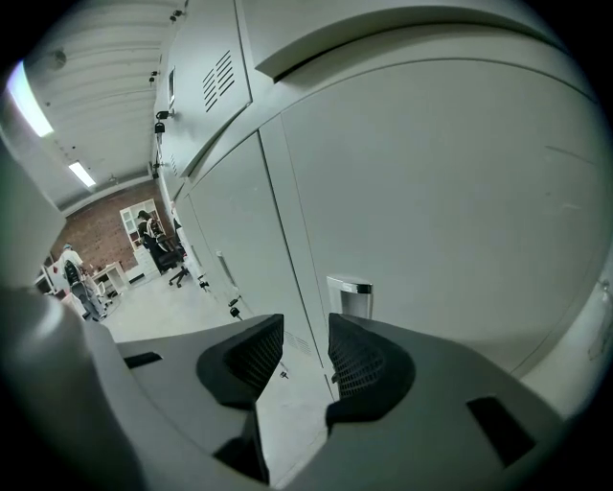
Operator: What's the range from the camera to the chrome handle at 350,295?
Robot: 12.7 cm
Operator: please estimate depth for the surface at 374,165
Robot: 7.6 cm
Operator: whether the surface at 241,239 is farther from the viewer than the surface at 410,223
Return a boolean.
Robot: true
Operator: Depth ordering question: the surface at 207,229 in front of the surface at 387,124 relative to the camera? Return a boolean.
Robot: false
Operator: What distance is there between the chrome handle at 350,295 and the surface at 427,262?
Robot: 7.2 cm
Operator: Depth estimate for the surface at 239,308, please.
Robot: 38.4 cm
Operator: What distance separates the surface at 427,262 from the camera?
Robot: 7.8 cm
